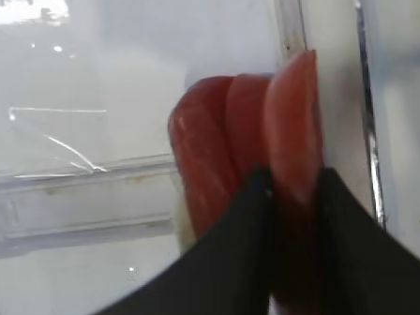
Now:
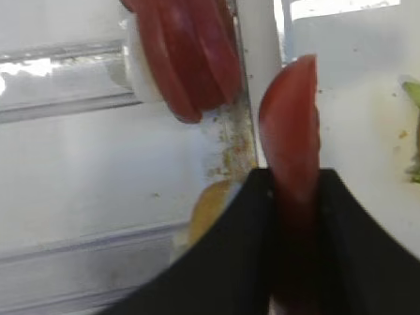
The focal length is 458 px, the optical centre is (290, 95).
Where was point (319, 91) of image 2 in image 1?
out of view
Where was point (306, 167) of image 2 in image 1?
moved
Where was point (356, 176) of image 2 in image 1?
out of view
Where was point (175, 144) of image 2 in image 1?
hidden
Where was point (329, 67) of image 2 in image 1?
out of view
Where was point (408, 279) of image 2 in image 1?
on the gripper
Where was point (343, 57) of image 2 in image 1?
out of view
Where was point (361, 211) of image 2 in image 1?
on the gripper
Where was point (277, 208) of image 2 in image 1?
on the gripper
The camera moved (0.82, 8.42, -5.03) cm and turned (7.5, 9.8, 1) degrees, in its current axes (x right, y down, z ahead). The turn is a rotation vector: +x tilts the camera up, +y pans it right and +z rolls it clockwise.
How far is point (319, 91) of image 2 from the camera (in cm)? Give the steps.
Match in image 1: out of view, so can't triangulate
Depth by eye ≈ 25.2 cm
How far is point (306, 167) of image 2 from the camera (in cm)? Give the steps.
Match in image 1: it moved, so can't triangulate
Depth by eye ≈ 10.6 cm
